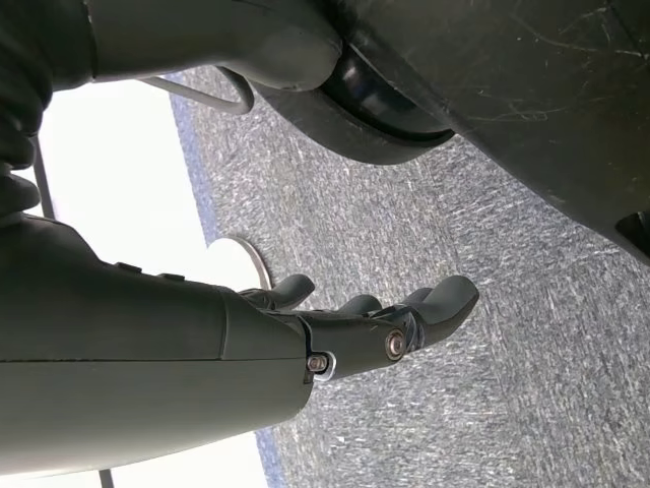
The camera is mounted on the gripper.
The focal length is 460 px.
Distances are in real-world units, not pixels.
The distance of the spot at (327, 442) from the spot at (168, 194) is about 0.87 m.
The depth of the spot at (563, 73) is 0.13 m.
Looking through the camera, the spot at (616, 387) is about 0.59 m away.
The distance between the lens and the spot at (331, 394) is 1.01 m.
